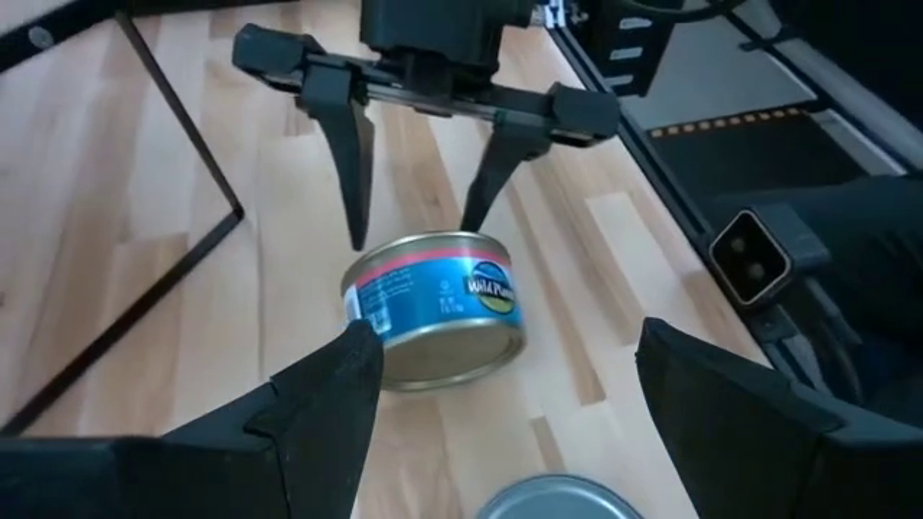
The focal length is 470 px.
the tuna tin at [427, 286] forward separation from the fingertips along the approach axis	0.076 m
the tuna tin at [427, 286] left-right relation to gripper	left
